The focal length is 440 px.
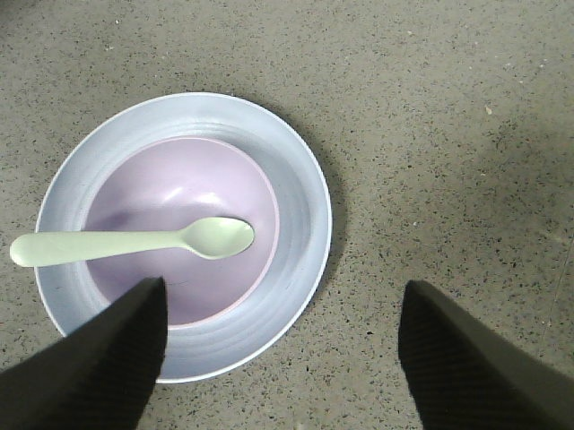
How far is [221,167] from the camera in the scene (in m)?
0.34

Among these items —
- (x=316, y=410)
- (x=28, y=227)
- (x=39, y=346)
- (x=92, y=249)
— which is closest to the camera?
(x=92, y=249)

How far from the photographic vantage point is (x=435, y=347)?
3.89 inches

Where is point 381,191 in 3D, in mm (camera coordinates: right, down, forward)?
(76, -6, 365)

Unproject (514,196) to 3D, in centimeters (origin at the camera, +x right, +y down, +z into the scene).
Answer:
(17.8, -0.2, 35.6)

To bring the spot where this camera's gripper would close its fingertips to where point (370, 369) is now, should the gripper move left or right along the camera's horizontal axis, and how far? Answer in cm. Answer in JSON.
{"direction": "right", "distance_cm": 5.8}

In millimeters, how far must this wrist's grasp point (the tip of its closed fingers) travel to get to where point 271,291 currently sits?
215

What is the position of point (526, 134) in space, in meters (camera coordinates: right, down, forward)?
(0.198, -0.053, 0.376)

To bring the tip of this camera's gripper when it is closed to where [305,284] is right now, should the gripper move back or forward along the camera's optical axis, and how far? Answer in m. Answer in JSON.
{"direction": "forward", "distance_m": 0.200}

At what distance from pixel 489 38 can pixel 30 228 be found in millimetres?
435

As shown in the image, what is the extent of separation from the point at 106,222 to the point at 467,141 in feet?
0.96

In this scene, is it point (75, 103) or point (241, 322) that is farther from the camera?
point (75, 103)

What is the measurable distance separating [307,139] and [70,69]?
24.1cm

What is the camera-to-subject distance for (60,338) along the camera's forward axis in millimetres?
336

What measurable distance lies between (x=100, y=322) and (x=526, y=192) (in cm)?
35.1

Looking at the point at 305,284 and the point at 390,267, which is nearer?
the point at 305,284

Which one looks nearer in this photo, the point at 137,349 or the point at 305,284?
the point at 137,349

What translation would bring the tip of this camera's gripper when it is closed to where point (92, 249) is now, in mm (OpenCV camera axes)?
(-125, 3, 167)

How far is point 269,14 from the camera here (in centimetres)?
44.3

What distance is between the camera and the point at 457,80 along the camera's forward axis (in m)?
0.40

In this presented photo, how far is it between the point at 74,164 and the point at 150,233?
10.8 centimetres

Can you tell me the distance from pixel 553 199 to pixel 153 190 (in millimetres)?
314

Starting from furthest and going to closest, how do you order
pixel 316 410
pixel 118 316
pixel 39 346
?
1. pixel 39 346
2. pixel 316 410
3. pixel 118 316

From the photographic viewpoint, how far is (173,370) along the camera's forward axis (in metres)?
0.30

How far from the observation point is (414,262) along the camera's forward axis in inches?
13.45

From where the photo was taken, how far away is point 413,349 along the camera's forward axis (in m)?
0.11

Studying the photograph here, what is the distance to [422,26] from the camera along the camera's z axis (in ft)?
1.40
